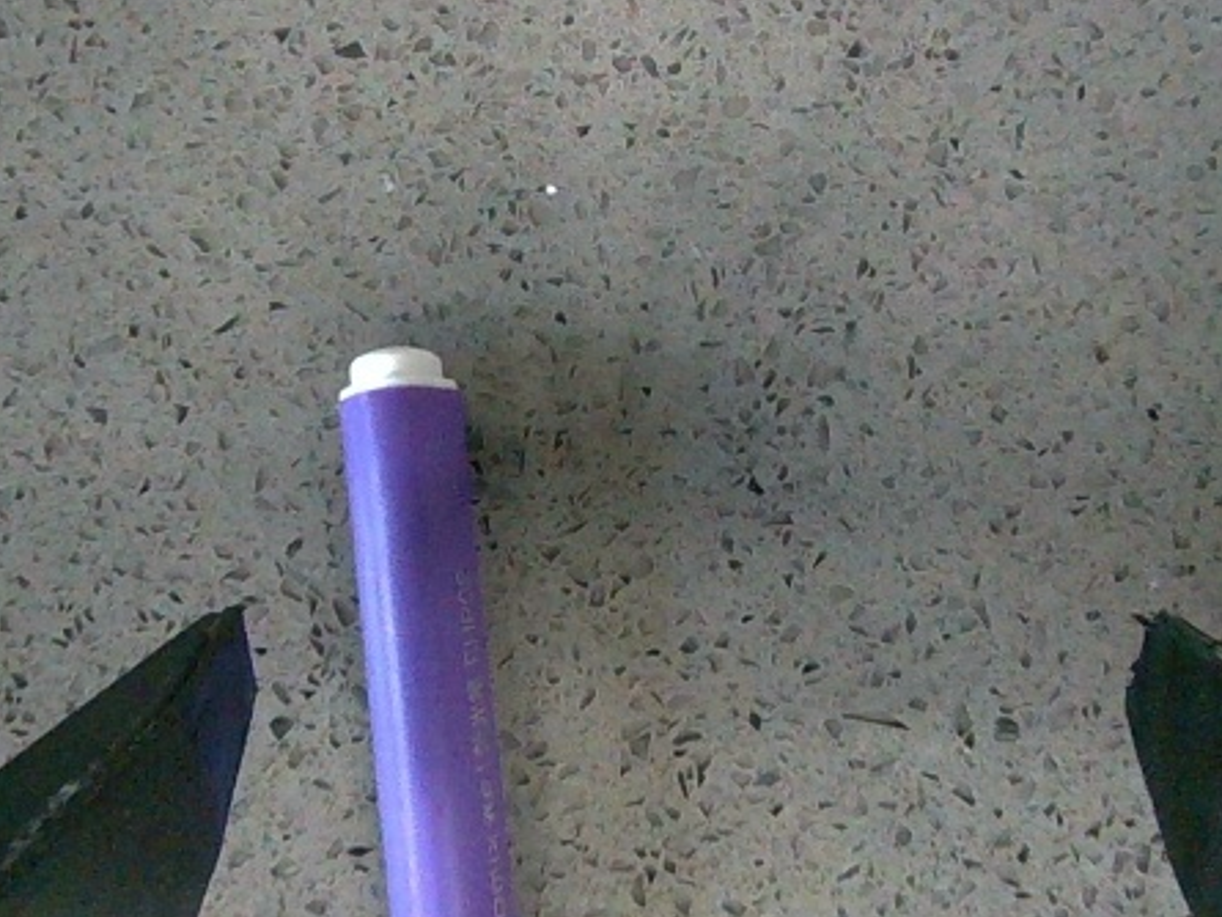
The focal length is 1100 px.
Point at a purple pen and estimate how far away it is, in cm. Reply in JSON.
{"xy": [429, 674], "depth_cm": 13.5}
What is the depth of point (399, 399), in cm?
13.8
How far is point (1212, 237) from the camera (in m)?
0.154
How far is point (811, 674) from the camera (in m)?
0.146
